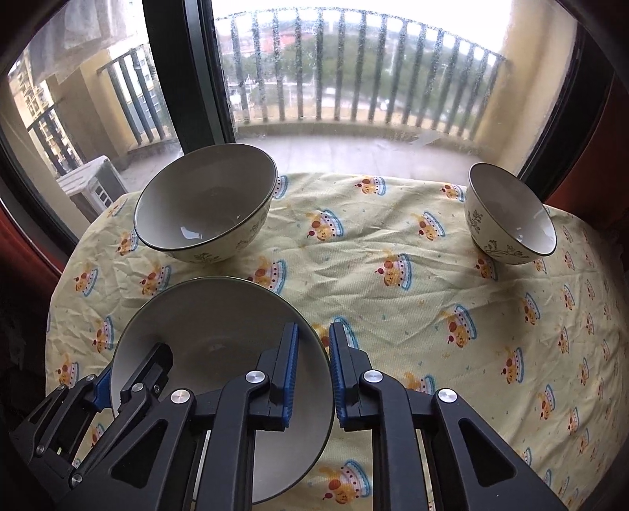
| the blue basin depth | Not in this picture |
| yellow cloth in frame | Yes |
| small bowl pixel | x=510, y=212 |
